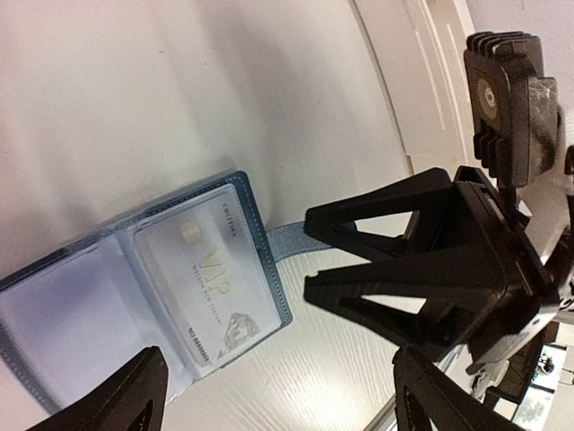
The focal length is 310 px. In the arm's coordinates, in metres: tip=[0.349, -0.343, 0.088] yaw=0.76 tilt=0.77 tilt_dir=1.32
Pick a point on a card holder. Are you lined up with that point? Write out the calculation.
Card holder: pixel (178, 277)
Spot straight below the gripper: (187, 303)
Gap right in the picture ≈ -0.004 m
Gap up in the picture ≈ 0.015 m
Picture right, in the arm's axes = (cos(yaw), sin(yaw)) = (cos(0.76), sin(0.76)) = (0.725, 0.689)
Picture up, in the arm's axes = (-sin(yaw), cos(yaw)) = (-0.689, 0.725)
Move = gap right × picture right + gap up × picture up = -0.004 × (0.725, 0.689) + 0.015 × (-0.689, 0.725) = (-0.013, 0.008) m
New position = tip + move = (0.349, -0.343) + (-0.013, 0.008) = (0.336, -0.335) m
Length of the move = √((-0.013)² + 0.008²) = 0.015 m
Lined up (within 0.02 m)? 0.015 < 0.02, so yes
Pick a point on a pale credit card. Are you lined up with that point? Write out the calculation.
Pale credit card: pixel (198, 251)
Spot straight below the gripper: (187, 303)
Gap right in the picture ≈ 0.006 m
Gap up in the picture ≈ 0.028 m
Picture right, in the arm's axes = (cos(yaw), sin(yaw)) = (cos(0.76), sin(0.76)) = (0.725, 0.689)
Picture up, in the arm's axes = (-sin(yaw), cos(yaw)) = (-0.689, 0.725)
Move = gap right × picture right + gap up × picture up = 0.006 × (0.725, 0.689) + 0.028 × (-0.689, 0.725) = (-0.015, 0.024) m
New position = tip + move = (0.349, -0.343) + (-0.015, 0.024) = (0.334, -0.319) m
Length of the move = √((-0.015)² + 0.024²) = 0.028 m
Lined up (within 0.02 m)? 0.028 ≥ 0.02, so no
